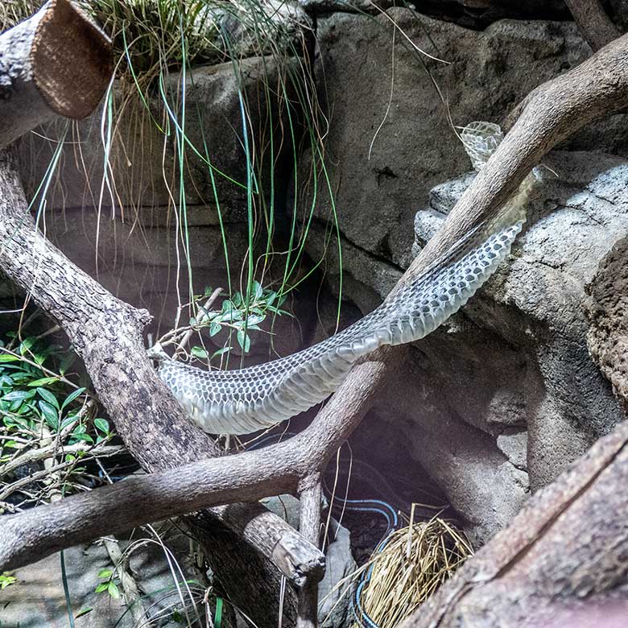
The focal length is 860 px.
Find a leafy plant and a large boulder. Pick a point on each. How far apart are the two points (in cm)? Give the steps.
Leafy plant: at (226, 320), depth ≈ 120.3 cm
Large boulder: at (515, 351), depth ≈ 106.0 cm
Gap in the image plane ≈ 37.2 cm
Depth gap = 120.3 - 106.0 = 14.3 cm
Distance = sqrt(gap in the image plane^2 + depth gap^2) = sqrt(37.2^2 + 14.3^2) = 39.9 cm
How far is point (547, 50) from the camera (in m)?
1.122
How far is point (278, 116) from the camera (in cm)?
127.1
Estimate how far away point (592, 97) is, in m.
0.988
